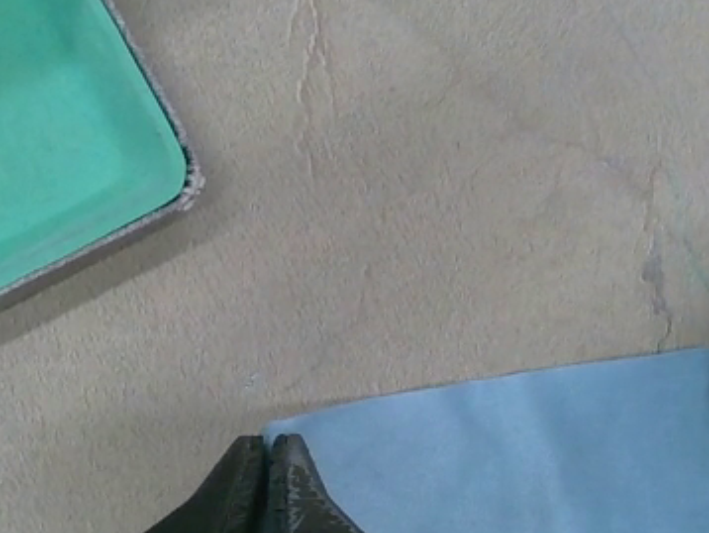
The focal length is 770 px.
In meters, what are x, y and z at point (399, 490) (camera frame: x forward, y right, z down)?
(0.160, 0.009, 0.047)

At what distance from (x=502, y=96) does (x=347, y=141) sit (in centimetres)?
4.0

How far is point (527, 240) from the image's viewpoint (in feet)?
0.588

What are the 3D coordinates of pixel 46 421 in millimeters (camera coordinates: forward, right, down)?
(138, -57, 29)

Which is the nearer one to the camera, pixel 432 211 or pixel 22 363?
pixel 22 363

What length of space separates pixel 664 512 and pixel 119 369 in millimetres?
130

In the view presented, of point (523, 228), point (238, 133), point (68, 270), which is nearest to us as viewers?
point (68, 270)

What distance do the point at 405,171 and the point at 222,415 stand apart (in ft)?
0.215

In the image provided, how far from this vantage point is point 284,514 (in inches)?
3.88

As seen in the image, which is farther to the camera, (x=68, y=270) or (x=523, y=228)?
(x=523, y=228)

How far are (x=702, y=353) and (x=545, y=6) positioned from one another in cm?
9.2

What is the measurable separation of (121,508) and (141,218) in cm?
5.5

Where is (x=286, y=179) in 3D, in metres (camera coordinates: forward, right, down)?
(0.161, -0.014, -0.018)

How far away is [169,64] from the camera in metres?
0.156

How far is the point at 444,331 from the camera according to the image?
0.169m

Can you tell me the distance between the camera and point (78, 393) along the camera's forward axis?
14.1 centimetres

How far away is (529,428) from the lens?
0.173m

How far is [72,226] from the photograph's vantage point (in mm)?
136

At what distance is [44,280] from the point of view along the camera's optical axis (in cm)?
13.1

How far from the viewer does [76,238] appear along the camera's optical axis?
13.2 centimetres

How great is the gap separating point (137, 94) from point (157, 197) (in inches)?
0.73

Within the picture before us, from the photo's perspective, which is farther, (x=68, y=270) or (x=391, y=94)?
(x=391, y=94)

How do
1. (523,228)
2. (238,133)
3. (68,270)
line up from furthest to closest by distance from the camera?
(523,228)
(238,133)
(68,270)
